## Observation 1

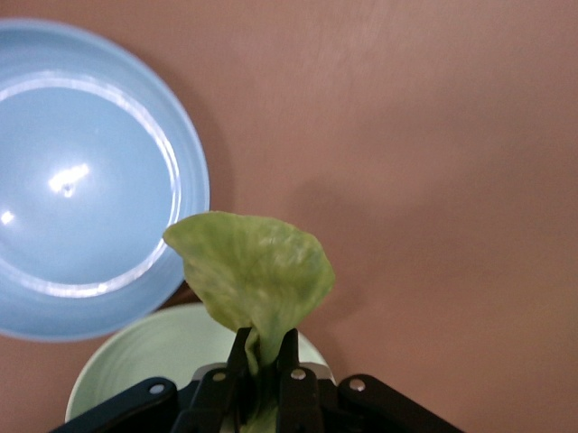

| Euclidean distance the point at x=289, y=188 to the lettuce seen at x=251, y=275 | 12 cm. |
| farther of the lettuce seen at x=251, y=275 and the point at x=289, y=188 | The point at x=289, y=188. |
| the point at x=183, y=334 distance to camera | 25 cm. |
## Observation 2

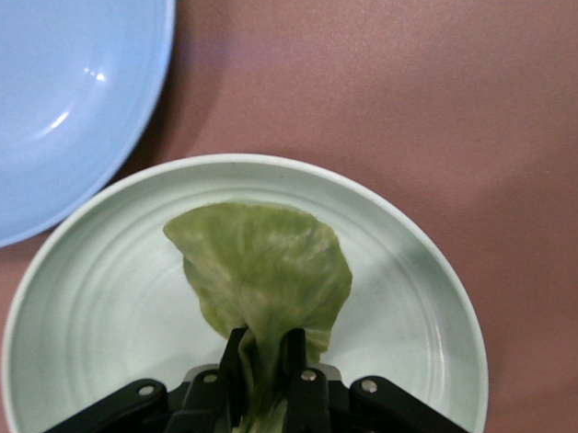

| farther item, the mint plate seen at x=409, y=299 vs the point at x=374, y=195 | The mint plate seen at x=409, y=299. |
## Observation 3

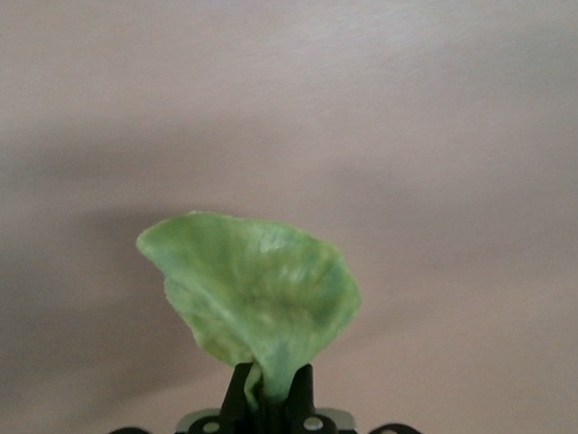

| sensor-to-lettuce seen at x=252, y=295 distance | 14 cm. |
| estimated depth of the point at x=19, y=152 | 22 cm. |
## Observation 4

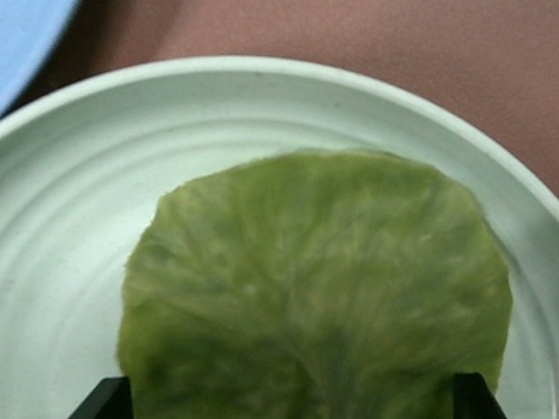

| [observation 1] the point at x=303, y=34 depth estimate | 23 cm. |
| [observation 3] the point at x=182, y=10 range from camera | 21 cm. |
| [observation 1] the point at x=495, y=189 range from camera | 26 cm. |
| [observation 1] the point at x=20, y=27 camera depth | 20 cm. |
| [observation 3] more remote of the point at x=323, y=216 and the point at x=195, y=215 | The point at x=323, y=216. |
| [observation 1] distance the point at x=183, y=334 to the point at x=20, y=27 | 21 cm. |
